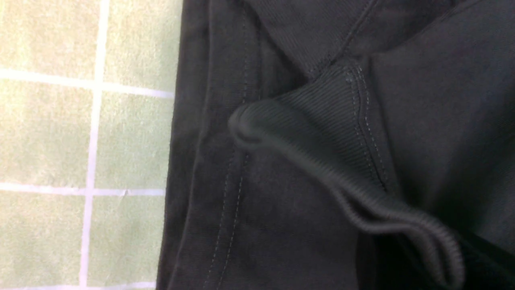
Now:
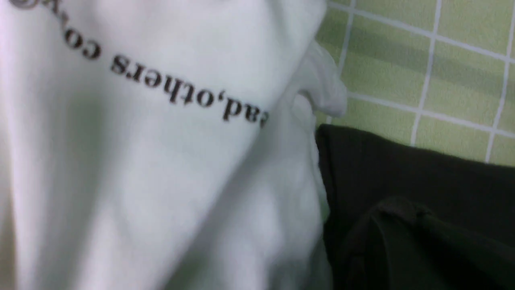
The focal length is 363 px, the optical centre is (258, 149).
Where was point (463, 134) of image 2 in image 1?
out of view
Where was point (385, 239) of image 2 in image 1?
on the gripper
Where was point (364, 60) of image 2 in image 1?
out of view
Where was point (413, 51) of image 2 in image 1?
out of view
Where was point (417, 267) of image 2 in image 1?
on the gripper
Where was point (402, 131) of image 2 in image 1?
out of view
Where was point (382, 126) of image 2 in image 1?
out of view
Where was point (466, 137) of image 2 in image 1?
out of view
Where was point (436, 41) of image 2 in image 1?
out of view
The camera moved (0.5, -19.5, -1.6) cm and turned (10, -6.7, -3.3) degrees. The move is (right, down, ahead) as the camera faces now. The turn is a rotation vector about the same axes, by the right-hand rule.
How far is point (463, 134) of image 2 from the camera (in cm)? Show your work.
Same point in image 1: out of view, so can't triangulate
Depth by eye ≈ 19.2 cm
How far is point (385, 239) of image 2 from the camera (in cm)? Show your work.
Same point in image 1: it moves with the camera, so can't triangulate
Depth by eye ≈ 10.1 cm
